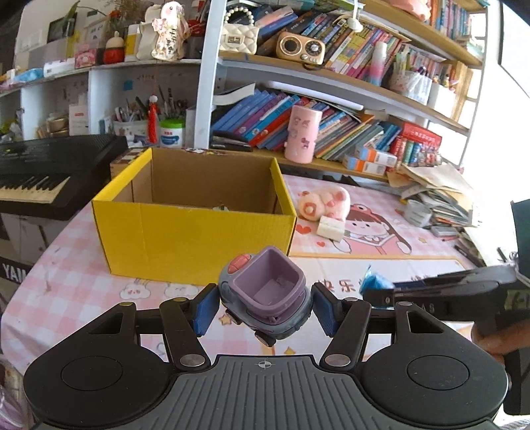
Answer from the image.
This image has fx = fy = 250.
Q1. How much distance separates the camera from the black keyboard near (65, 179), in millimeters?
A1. 452 millimeters.

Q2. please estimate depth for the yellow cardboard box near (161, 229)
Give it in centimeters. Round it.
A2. 26 centimeters.

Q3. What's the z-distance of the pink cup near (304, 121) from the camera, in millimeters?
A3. 638 millimeters.

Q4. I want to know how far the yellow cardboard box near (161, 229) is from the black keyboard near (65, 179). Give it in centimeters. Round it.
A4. 44 centimeters.

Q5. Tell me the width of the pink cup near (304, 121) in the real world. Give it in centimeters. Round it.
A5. 8 centimeters.

